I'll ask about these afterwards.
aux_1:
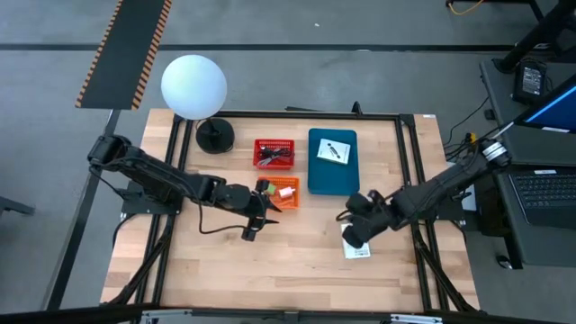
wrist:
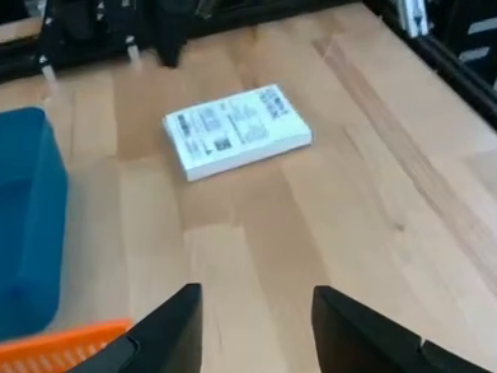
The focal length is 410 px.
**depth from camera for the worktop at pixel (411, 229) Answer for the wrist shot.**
~11.8 in.

